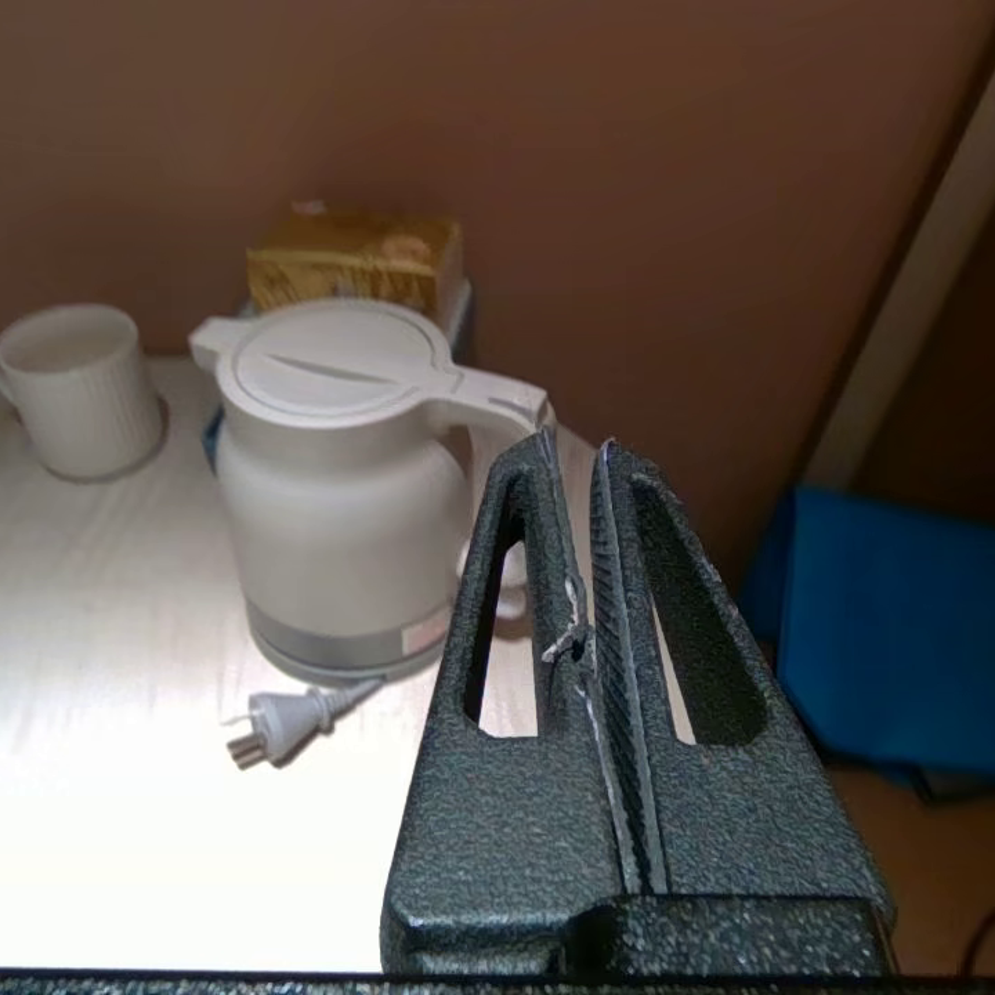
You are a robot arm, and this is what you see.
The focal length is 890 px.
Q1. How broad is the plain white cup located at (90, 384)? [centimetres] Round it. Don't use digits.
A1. nine centimetres

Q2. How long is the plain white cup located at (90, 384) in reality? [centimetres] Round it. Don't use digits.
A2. thirteen centimetres

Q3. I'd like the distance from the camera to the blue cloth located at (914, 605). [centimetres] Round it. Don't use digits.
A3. eighty-one centimetres

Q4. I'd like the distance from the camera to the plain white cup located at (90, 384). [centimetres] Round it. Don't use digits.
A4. sixty centimetres

